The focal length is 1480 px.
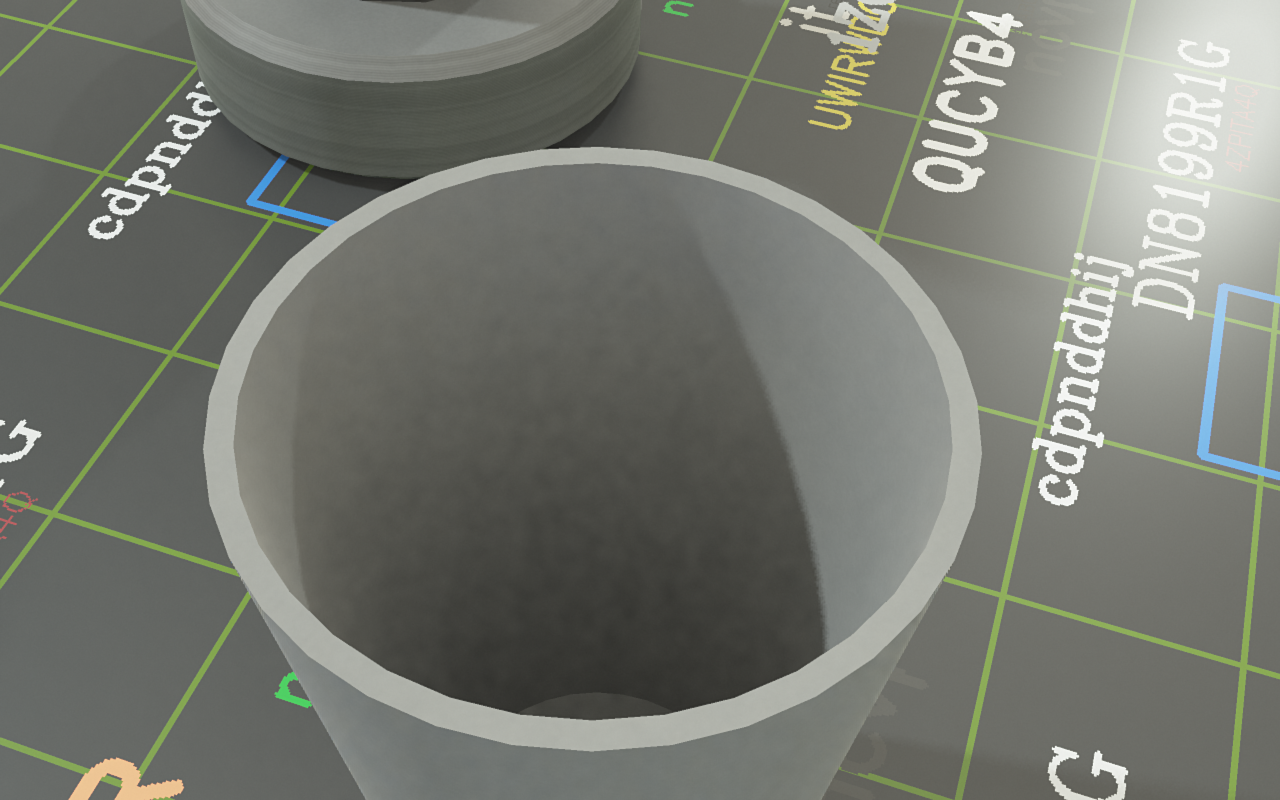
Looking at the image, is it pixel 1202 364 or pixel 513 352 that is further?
pixel 1202 364

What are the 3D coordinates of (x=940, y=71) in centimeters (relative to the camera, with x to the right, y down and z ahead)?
(7.6, -8.3, 37.6)

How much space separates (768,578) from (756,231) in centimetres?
5.8

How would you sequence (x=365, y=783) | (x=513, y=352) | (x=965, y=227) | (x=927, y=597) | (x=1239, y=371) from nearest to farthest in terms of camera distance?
(x=927, y=597) → (x=365, y=783) → (x=513, y=352) → (x=1239, y=371) → (x=965, y=227)

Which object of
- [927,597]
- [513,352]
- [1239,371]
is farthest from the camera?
[1239,371]

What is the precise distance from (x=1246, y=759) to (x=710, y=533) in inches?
4.29

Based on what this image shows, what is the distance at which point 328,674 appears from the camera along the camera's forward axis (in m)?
0.136

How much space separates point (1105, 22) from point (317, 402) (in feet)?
0.942

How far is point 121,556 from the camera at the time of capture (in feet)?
0.907

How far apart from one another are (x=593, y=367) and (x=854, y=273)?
0.148 feet

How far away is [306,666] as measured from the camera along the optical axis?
0.463 ft

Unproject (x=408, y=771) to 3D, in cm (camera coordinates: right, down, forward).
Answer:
(-2.3, 3.7, 14.7)

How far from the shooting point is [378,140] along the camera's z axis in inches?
13.06

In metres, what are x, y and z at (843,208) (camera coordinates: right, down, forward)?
(0.047, -0.044, 0.342)

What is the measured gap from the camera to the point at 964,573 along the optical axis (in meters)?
0.278

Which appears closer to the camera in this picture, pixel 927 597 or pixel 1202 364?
pixel 927 597

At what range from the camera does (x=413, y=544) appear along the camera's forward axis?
208mm

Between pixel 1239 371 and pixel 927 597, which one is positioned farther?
pixel 1239 371

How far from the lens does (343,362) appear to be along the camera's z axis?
0.179m

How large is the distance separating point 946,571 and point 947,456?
0.016m

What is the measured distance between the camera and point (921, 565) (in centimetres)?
14.3

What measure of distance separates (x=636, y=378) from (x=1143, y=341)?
0.516ft

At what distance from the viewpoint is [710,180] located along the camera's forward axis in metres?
0.179
